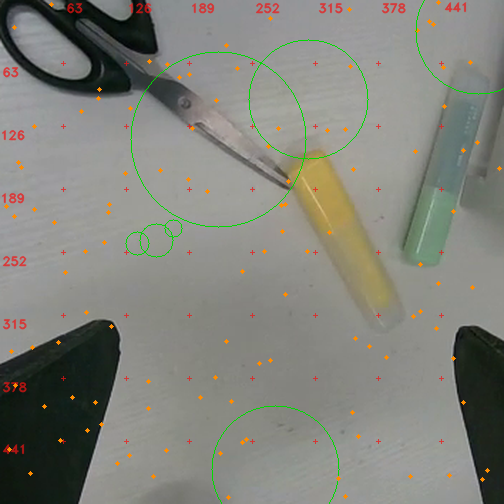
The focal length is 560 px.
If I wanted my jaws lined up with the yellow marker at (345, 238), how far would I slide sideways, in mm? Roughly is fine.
28mm right.
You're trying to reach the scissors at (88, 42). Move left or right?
Left.
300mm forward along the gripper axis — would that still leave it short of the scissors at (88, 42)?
No.
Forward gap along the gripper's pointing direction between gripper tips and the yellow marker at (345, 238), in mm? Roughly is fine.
Approximately 129mm.
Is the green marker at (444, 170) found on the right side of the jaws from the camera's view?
Yes.
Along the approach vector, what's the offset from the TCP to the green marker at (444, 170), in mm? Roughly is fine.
Approximately 172mm.
